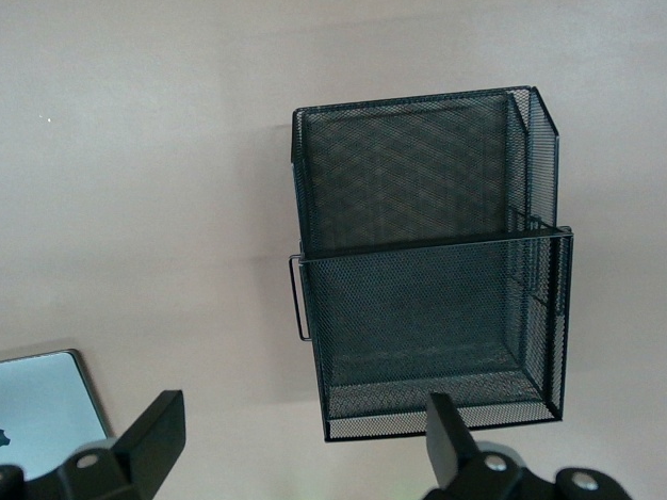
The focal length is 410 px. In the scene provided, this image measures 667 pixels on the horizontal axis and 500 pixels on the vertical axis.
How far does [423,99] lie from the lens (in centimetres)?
47.2

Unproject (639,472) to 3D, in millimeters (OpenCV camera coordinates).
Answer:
(463, 337, 612)

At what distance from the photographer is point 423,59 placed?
467 mm

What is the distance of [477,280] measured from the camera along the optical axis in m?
0.53

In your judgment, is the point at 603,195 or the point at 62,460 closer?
the point at 603,195

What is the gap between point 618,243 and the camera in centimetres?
51.9

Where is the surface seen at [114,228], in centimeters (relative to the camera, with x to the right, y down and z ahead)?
(-27.7, -2.7, 52.2)

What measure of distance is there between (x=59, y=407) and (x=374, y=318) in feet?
1.54

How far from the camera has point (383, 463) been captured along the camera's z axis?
0.61m

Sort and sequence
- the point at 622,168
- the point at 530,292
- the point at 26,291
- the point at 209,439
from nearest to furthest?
1. the point at 530,292
2. the point at 622,168
3. the point at 26,291
4. the point at 209,439

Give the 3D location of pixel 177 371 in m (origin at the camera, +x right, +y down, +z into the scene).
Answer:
(-0.219, 0.170, 0.575)

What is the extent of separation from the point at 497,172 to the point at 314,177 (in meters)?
0.22

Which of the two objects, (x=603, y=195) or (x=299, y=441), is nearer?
(x=603, y=195)

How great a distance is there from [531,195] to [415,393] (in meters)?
0.25

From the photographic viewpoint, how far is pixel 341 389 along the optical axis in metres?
0.50

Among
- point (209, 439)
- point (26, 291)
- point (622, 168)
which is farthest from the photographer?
point (209, 439)

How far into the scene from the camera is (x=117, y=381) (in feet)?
1.91

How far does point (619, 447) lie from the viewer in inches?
23.67

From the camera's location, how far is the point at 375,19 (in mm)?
457

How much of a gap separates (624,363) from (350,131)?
0.49m

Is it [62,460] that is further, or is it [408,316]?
[62,460]

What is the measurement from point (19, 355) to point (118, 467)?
609 millimetres

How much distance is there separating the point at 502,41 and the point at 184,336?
1.764 feet
